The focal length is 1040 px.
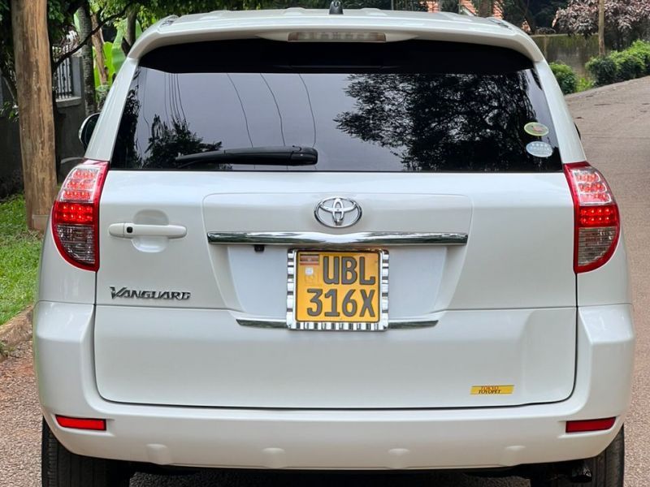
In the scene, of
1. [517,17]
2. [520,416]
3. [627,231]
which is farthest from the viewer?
[517,17]

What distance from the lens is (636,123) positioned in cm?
2178

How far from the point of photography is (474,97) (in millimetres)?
3211

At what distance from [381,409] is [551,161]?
2.99ft

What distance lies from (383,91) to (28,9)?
280 inches

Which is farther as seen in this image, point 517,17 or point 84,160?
point 517,17

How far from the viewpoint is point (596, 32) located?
37.2 meters

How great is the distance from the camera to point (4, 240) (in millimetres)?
9750

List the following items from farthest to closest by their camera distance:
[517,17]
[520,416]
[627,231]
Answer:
[517,17] → [627,231] → [520,416]

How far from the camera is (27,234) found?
10.1m

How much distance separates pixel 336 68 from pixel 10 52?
9.12 m

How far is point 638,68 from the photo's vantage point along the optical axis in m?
33.8

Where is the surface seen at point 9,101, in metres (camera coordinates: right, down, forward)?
(-4.31, -1.94, 14.19)

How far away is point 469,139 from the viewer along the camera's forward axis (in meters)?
3.13

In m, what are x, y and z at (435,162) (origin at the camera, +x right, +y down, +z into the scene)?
(0.33, -0.24, 3.10)

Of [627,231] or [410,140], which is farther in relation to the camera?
[627,231]

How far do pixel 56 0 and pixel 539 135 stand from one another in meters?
8.77

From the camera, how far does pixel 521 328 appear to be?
3.02 meters

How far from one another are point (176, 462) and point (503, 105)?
4.81 ft

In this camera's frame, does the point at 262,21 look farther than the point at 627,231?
No

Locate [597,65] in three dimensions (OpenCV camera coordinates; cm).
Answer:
(848, -555, 3231)

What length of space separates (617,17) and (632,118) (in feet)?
52.7

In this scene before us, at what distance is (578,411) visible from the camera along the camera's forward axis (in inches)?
120
